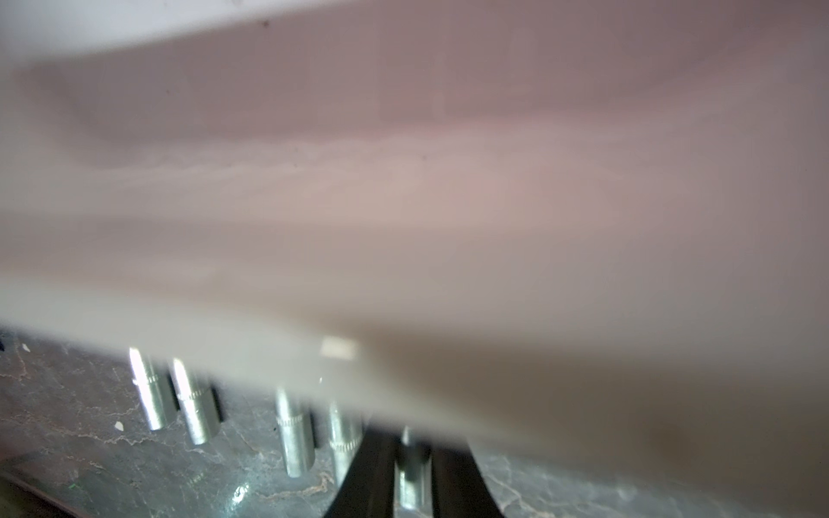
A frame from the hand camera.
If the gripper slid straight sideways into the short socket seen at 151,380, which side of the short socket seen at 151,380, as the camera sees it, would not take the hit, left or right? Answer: Left
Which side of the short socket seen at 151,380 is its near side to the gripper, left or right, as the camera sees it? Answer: Right
